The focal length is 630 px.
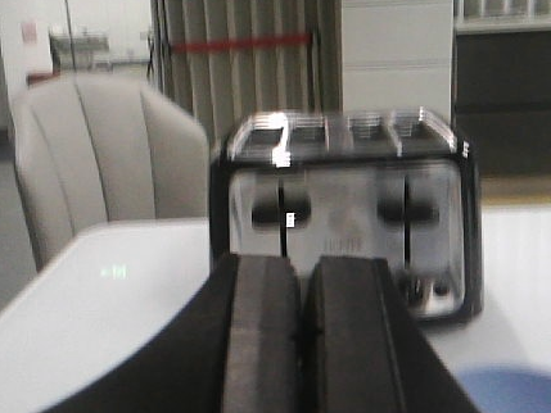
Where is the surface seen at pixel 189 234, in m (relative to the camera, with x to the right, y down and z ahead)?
(-0.123, 0.039, 0.914)

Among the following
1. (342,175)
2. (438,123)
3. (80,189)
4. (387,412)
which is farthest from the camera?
(80,189)

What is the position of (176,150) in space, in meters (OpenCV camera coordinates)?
(-0.259, -0.147, 1.660)

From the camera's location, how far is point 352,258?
115mm

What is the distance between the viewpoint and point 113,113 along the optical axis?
1.603 m

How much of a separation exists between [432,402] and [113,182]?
158.4cm

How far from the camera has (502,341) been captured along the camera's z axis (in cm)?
58.4

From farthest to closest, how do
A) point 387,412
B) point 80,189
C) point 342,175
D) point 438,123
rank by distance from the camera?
point 80,189 > point 438,123 > point 342,175 > point 387,412

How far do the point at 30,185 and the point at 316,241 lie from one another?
100.6 cm

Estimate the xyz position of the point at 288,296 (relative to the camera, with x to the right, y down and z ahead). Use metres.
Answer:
(0.002, 0.015, 0.104)

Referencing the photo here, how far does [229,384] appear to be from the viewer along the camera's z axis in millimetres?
81

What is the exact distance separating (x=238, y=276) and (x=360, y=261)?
0.022 m

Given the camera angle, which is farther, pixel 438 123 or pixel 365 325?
pixel 438 123

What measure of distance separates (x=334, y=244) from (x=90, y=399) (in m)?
0.517

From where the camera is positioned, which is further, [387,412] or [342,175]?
[342,175]

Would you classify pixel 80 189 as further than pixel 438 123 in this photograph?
Yes

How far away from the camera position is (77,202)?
5.010 ft

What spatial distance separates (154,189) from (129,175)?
0.080 m

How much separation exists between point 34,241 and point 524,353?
1177 mm

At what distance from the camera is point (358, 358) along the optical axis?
0.282ft

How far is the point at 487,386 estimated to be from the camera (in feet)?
1.468

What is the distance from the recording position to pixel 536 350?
0.565 meters

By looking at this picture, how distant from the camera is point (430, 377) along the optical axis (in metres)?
0.084
